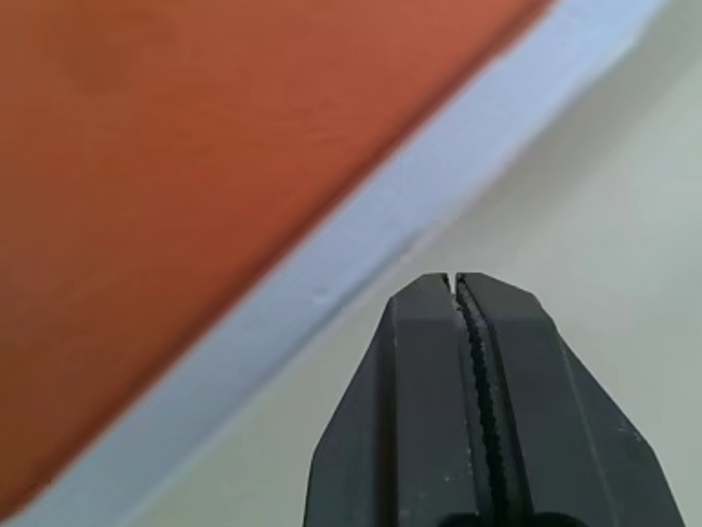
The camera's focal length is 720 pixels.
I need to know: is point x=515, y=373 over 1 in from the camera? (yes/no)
yes
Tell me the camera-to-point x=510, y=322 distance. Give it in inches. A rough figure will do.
about 3 in
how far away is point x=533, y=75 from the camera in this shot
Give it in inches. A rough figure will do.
about 4 in
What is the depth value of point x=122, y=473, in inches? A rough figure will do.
about 3 in
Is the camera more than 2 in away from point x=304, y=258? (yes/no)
yes
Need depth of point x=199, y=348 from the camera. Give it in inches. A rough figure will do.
about 4 in
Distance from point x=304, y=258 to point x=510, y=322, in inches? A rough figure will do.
about 1 in
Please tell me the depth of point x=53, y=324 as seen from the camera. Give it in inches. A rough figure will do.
about 4 in
